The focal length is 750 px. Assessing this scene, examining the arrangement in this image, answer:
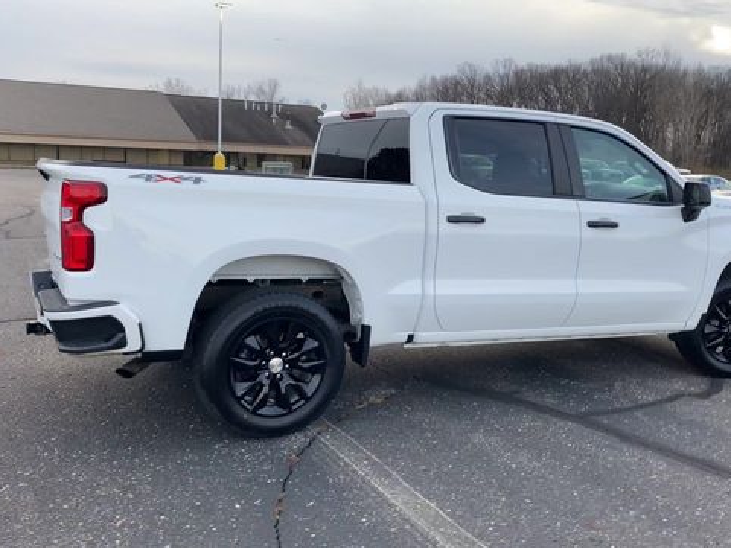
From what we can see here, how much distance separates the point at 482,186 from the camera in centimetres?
487

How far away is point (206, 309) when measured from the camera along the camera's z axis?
185 inches

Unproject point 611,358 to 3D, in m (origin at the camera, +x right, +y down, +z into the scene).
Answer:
(2.13, 0.73, 6.49)

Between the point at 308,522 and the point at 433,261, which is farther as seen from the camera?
the point at 433,261

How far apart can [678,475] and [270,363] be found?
2371 mm

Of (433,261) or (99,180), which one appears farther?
(433,261)

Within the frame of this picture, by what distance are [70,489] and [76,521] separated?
347mm

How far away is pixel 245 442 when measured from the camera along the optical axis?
175 inches

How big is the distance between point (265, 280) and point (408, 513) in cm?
169

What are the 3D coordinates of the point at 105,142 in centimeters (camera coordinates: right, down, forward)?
(-1982, -1006, 5788)

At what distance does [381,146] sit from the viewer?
17.1 ft

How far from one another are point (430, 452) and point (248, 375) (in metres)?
1.14

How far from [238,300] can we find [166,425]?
3.15ft

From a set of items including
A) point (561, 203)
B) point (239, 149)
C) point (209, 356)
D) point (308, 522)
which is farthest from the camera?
point (239, 149)

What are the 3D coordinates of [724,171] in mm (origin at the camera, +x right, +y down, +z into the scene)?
(34479, -9886, 72016)

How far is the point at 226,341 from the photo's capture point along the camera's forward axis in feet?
13.9

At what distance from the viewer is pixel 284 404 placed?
4480 millimetres

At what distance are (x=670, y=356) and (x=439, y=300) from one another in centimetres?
291

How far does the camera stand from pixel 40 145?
57.5 m

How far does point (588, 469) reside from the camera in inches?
164

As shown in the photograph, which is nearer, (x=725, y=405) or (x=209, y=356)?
(x=209, y=356)

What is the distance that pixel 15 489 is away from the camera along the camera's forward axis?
3750 mm

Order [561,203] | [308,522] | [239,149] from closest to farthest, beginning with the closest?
[308,522] < [561,203] < [239,149]
